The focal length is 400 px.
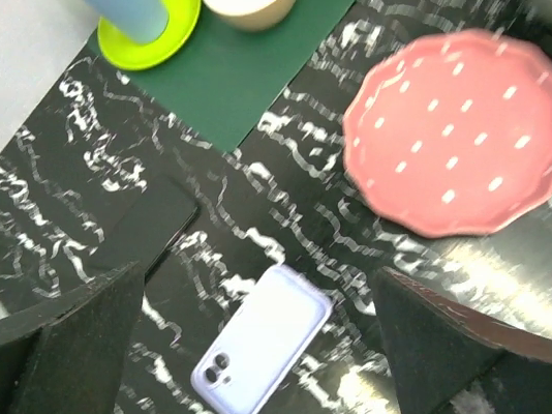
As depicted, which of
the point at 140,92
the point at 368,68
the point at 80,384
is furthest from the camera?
the point at 140,92

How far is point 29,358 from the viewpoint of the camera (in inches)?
2.90

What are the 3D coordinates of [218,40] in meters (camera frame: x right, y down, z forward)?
(-0.071, -0.203, 0.499)

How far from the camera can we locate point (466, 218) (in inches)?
14.32

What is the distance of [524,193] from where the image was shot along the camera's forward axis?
0.356m

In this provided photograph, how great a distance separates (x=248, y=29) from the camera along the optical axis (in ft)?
1.515

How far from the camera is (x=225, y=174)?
45.5 centimetres

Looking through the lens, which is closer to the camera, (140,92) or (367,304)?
(367,304)

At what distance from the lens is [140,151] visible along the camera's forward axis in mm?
496

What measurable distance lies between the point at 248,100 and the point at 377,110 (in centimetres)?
14.7

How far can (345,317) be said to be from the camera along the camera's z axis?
1.252ft

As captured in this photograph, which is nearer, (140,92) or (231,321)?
(231,321)

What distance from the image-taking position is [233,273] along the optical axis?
0.423m

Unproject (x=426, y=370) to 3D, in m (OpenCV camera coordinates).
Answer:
(0.039, 0.042, 0.104)

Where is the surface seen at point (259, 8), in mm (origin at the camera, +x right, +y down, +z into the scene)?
(-17, -203, 420)

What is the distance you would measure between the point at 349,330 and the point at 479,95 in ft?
0.828

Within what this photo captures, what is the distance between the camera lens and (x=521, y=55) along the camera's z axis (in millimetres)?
376

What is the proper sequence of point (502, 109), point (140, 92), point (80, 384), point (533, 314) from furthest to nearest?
point (140, 92) > point (502, 109) > point (533, 314) > point (80, 384)

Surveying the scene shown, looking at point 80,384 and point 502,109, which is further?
point 502,109

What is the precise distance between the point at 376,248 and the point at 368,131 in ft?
0.384

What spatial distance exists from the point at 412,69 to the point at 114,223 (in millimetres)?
374

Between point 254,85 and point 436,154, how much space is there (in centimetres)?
21.5

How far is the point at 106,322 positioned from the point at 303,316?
29.5 centimetres
